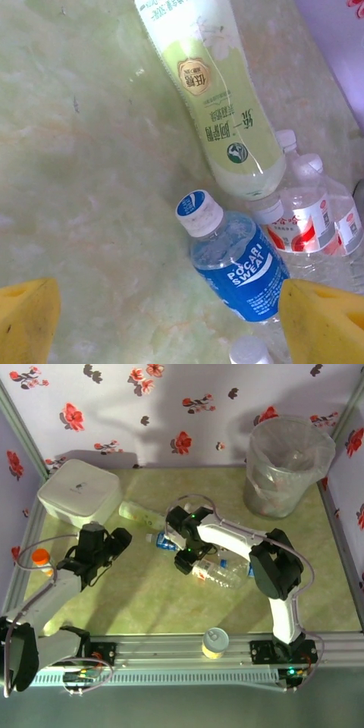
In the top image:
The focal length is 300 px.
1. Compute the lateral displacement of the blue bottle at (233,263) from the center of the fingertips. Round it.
Roughly 5 centimetres to the right.
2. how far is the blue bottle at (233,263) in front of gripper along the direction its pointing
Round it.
It's 9 centimetres.
